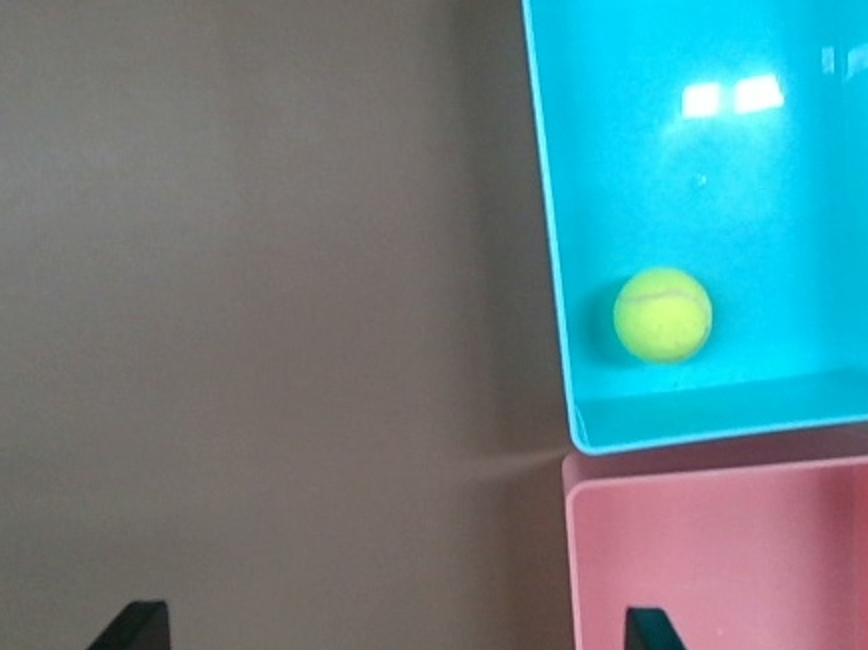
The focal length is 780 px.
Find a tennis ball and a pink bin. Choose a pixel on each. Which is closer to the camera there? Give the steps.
Tennis ball: at (661, 309), depth ≈ 51.6 cm
Pink bin: at (791, 551), depth ≈ 59.9 cm
Depths: 51.6 < 59.9
Closer to the camera: tennis ball
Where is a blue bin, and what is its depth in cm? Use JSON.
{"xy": [737, 41], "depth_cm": 54.6}
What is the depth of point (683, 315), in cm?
51.5
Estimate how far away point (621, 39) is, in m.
0.547
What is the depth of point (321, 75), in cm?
55.2
